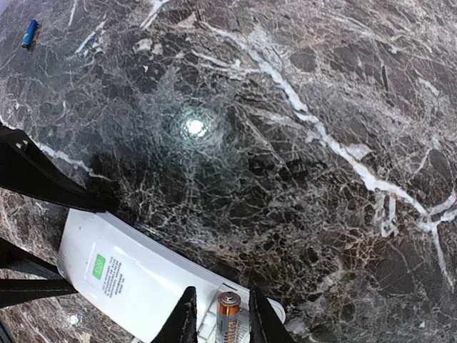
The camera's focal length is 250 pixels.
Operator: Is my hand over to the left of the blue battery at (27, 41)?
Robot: no
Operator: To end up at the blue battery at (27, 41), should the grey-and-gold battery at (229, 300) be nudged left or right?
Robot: left
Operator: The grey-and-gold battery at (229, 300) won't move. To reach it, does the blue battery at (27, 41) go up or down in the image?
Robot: down
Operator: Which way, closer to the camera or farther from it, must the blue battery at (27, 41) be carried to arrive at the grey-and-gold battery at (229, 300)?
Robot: closer
